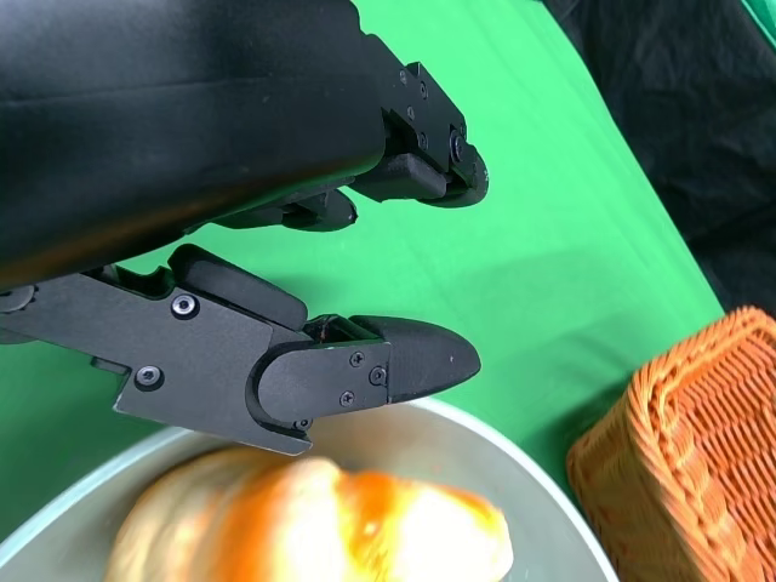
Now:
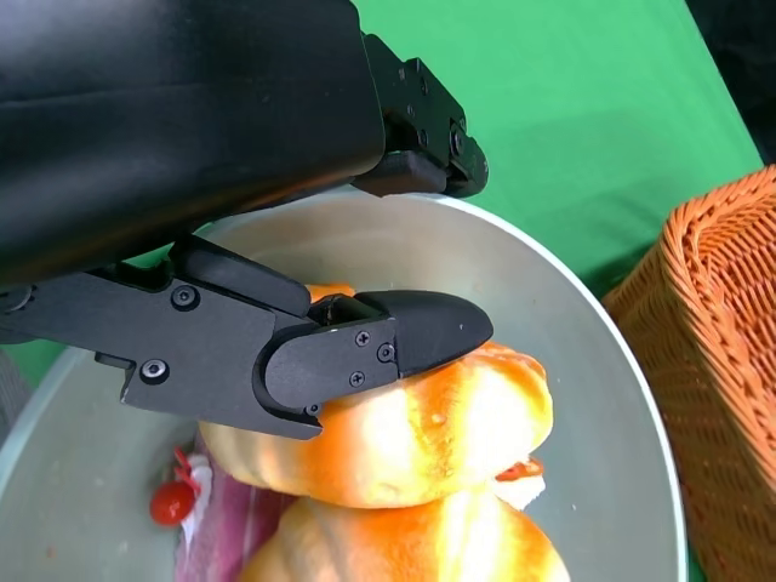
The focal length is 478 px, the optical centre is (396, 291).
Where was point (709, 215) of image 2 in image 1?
[673, 376]
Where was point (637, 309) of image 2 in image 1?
[607, 469]
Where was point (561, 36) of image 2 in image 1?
[521, 181]
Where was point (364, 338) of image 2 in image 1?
moved
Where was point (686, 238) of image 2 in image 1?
[652, 404]
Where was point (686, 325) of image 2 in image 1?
[660, 500]
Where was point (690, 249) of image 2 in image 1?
[656, 416]
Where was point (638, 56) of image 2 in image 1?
[593, 198]
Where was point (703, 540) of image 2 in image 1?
out of view
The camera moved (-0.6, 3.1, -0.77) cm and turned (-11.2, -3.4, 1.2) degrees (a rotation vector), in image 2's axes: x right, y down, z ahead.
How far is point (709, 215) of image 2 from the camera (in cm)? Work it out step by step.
In image 1: (673, 376)
Lens distortion: small
Without the rotation = (673, 376) rotated by (11.2, 3.4, -1.2) degrees = (709, 277)
Disparity in y = 277 − 215 = 62 px
Pixels from centre = 277 − 291 = -14 px
Depth = (focal length × move down − pixels from centre × move ahead) ÷ disparity = (478 × 3.1 − (-14) × (-0.77)) ÷ 62 = (1481.8 − 10.78) ÷ 62 = 1471.02 ÷ 62 = 23.7 cm
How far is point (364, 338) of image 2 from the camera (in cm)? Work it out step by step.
In image 1: it moved, so can't triangulate
Estimated depth ≈ 10.8 cm
